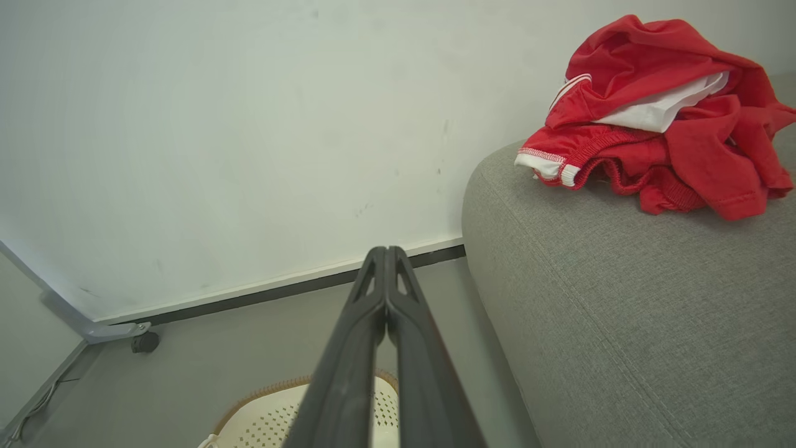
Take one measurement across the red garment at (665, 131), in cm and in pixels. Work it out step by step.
Actual size ~ 15.8 cm
Edge pixels: (644, 209), (694, 30)
Size in pixels = sqrt((694 - 644)**2 + (209 - 30)**2) = 186 px
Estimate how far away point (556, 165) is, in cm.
29.8
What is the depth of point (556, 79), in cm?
55.4
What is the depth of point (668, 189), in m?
0.25
